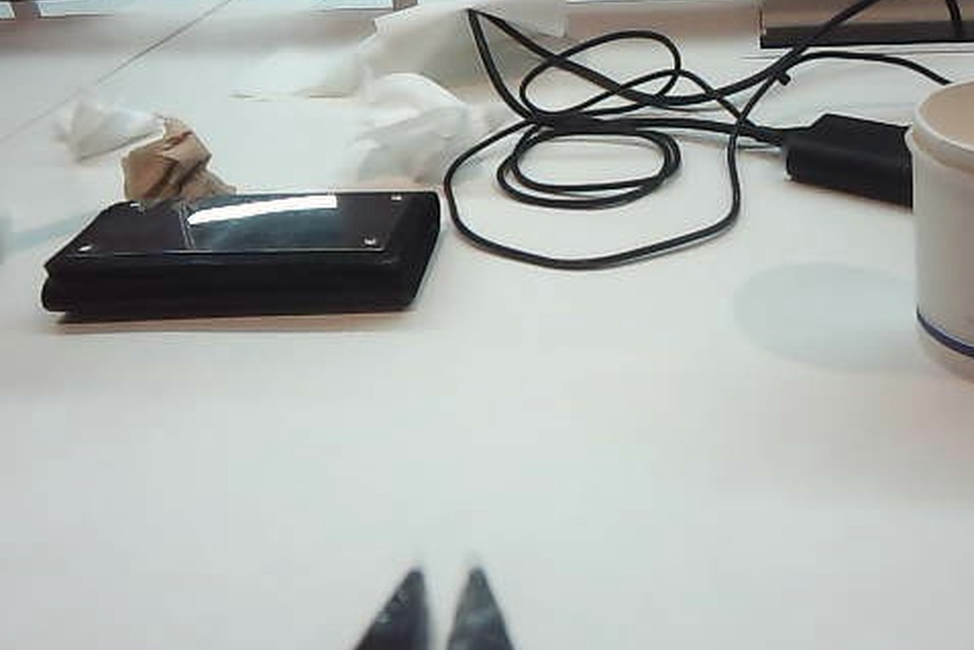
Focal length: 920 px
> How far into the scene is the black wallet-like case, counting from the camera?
42.8 cm.
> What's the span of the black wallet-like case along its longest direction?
18.2 cm.
